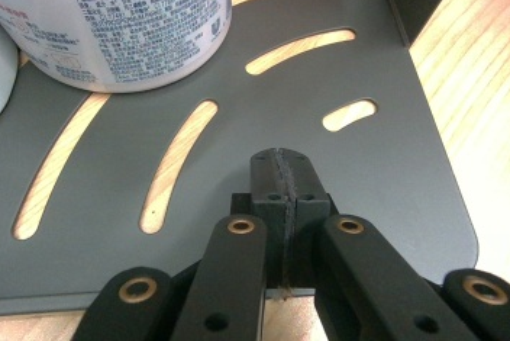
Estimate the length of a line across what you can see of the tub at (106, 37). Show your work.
Physical size ≈ 7.2 cm
Opposite edges: (16, 42), (220, 42)
Apparent size = 220 − 16 = 204 px
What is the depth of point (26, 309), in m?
0.091
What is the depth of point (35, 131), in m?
0.116
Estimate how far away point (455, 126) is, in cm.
12.8
